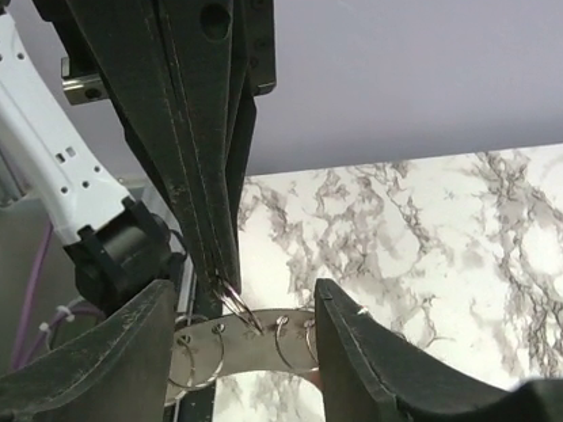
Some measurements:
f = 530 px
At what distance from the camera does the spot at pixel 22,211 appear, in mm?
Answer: 748
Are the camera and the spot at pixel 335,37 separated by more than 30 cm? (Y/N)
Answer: Y
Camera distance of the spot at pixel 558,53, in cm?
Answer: 68.6
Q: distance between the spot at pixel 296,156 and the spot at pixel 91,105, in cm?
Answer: 29.5
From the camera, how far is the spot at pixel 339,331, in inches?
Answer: 4.1
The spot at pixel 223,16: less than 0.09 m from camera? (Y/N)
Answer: N
